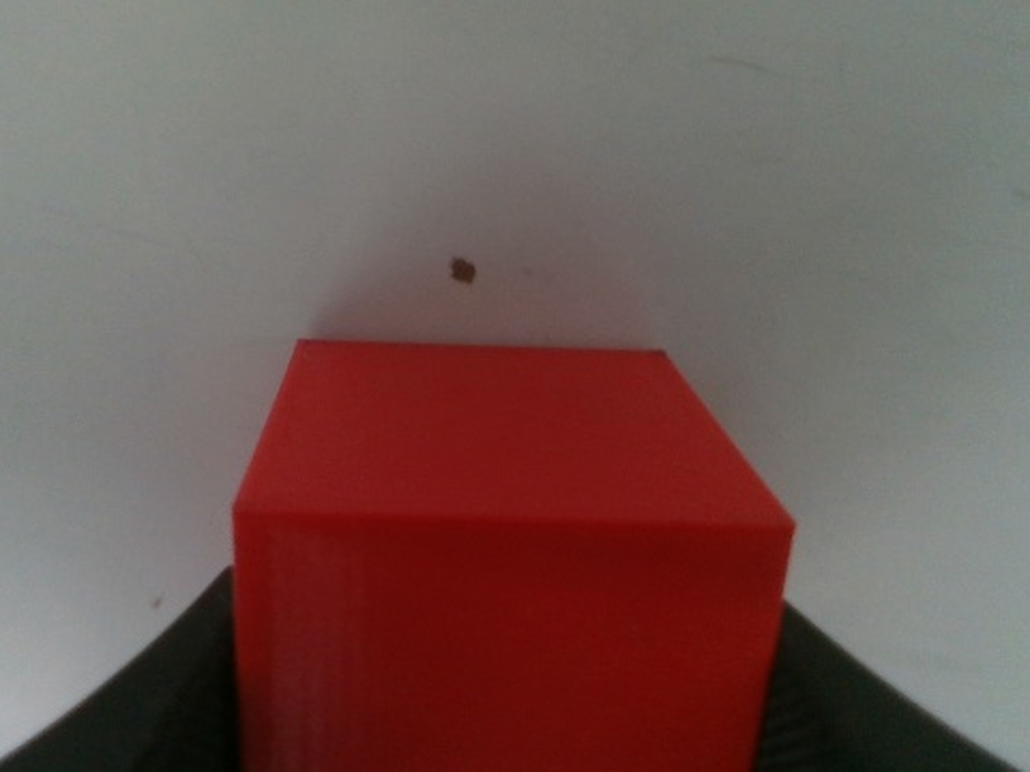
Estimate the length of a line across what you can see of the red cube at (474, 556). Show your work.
Actual size ≈ 4.8 cm
Edge pixels: (234, 556), (788, 556)
Size in pixels = 788 − 234 = 554 px
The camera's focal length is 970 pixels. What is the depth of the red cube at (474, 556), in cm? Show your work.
Distance = focal length × actual size ÷ size in pixels = 970 × 4.8 ÷ 554 = 8.4 cm
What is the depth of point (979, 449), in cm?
13.7
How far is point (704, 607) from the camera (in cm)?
8.5
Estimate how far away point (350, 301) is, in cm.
12.6
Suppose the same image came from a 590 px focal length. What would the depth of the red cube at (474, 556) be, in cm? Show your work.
Distance = focal length × actual size ÷ size in pixels = 590 × 4.8 ÷ 554 = 5.1 cm
